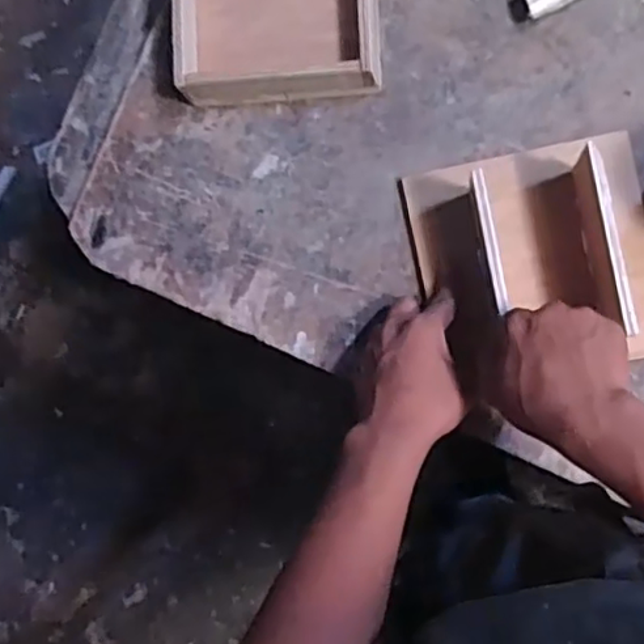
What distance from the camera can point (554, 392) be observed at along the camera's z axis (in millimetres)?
444

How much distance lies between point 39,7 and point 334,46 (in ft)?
4.298

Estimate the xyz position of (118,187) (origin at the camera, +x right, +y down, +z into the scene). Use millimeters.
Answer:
(-177, -118, 681)

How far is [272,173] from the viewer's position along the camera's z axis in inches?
25.59

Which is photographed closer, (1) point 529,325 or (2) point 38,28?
(1) point 529,325

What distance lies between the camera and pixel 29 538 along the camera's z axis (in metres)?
1.596

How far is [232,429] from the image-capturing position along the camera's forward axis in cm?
152.6

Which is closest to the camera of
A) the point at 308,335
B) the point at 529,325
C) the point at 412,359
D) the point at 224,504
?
the point at 529,325

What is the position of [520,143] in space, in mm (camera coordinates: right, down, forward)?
(165, -148, 604)

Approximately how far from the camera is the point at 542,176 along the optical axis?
59.5 cm

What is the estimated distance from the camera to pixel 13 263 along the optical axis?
162.6 cm

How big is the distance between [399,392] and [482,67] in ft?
0.967

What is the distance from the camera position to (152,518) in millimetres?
1566

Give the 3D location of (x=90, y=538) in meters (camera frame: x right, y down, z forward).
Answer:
(-0.474, 0.451, 1.583)

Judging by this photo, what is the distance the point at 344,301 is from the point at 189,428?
3.255 feet

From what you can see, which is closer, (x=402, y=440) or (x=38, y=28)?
(x=402, y=440)

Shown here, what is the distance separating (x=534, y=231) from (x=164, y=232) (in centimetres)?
32.0

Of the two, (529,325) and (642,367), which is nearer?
(529,325)

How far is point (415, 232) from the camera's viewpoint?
618 millimetres

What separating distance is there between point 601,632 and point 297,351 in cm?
37.0

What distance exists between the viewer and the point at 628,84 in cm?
59.4

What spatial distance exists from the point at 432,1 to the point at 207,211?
0.264m

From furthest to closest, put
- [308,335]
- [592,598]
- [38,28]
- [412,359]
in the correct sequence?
[38,28] → [308,335] → [412,359] → [592,598]
